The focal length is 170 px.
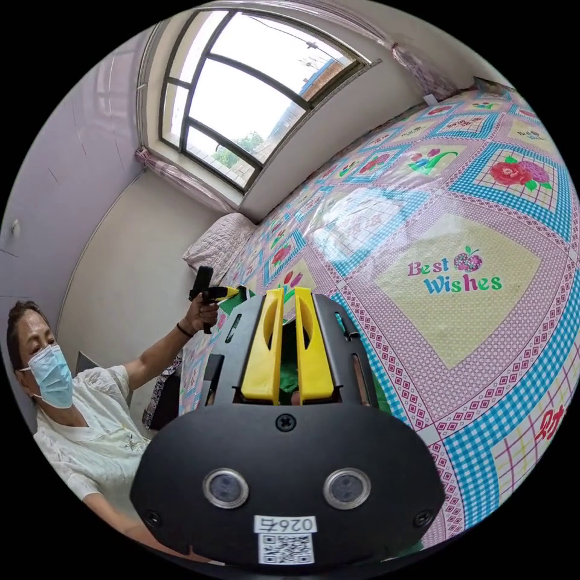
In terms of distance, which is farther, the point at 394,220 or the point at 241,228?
the point at 241,228

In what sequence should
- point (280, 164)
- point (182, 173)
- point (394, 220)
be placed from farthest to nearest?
point (182, 173) → point (280, 164) → point (394, 220)

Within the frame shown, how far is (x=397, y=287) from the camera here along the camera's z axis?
0.25 meters

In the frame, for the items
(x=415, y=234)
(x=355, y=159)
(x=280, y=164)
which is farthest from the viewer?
(x=280, y=164)

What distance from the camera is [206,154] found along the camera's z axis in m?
2.00

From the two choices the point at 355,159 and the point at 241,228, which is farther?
the point at 241,228

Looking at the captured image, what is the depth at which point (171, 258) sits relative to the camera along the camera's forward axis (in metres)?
2.42

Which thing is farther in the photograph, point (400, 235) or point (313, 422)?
point (400, 235)

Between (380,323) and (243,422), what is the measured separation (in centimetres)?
25.9

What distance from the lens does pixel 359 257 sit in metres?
0.37

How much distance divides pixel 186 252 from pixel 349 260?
2744 millimetres

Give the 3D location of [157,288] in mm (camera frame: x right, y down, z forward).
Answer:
(-2187, -74, 2294)

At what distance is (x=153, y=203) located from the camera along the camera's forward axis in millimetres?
2135

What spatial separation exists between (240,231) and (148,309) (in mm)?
1993

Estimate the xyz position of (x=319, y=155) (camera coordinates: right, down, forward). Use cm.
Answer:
(29.4, -139.8, 138.2)

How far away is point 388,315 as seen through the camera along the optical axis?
0.24 m

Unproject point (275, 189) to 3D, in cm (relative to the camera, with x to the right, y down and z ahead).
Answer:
(-20.3, -137.4, 200.7)

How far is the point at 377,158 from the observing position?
58.6cm

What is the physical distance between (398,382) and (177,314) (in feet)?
10.35

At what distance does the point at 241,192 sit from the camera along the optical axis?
260.1 centimetres

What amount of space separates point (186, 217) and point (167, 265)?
928 millimetres

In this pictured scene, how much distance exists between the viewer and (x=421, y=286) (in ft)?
0.71

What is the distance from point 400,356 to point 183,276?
3.10 meters
